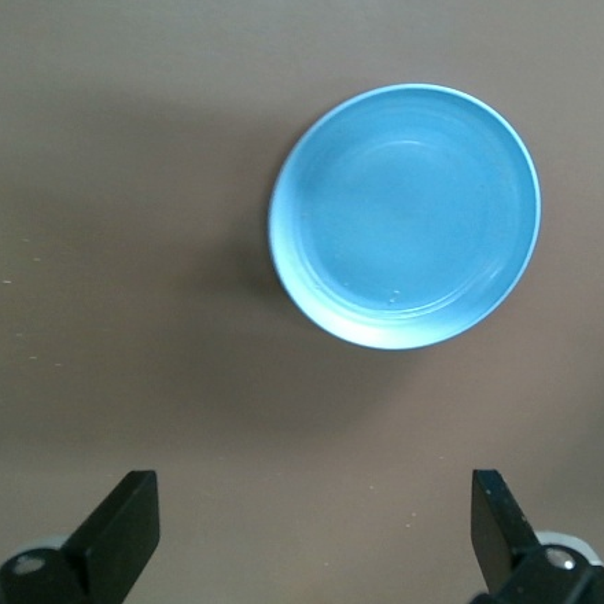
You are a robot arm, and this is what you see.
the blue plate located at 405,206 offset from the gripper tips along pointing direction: 10 inches.
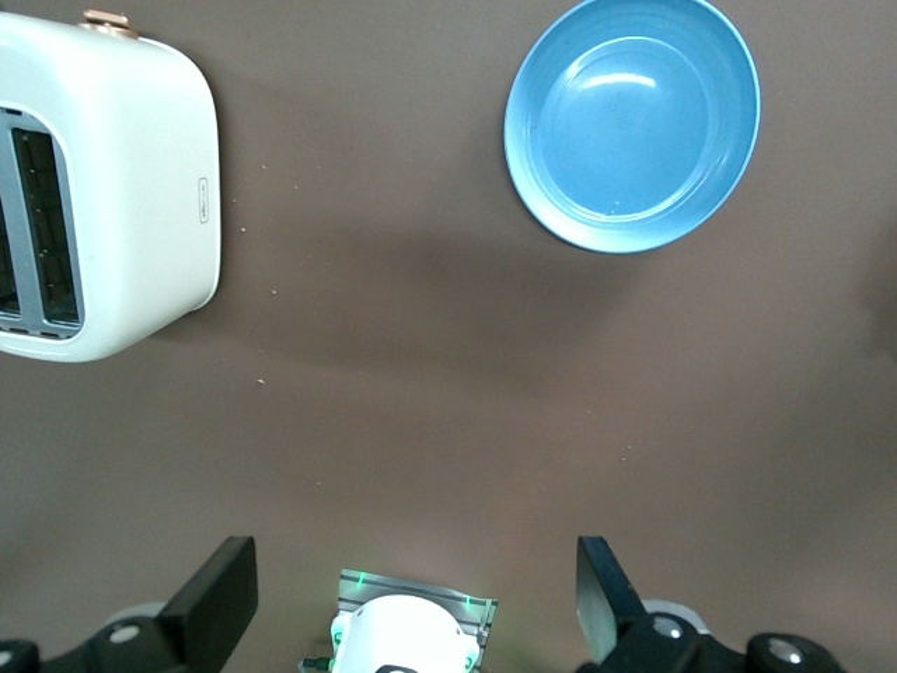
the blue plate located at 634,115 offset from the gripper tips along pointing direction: 12 inches.
